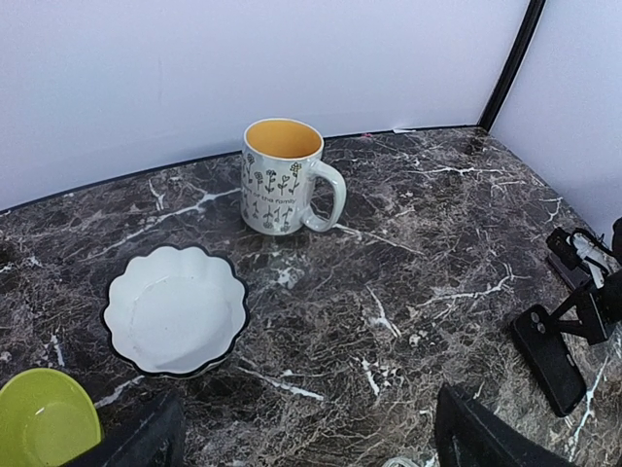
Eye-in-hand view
Query: If the green bowl at pixel (49, 415) swapped spots with whatever lies at the centre of the frame, would the green bowl at pixel (49, 415) head right or left?
Result: right
Query: Which side of the gripper, right or left, faces toward the flowered mug in the camera image?
Result: left
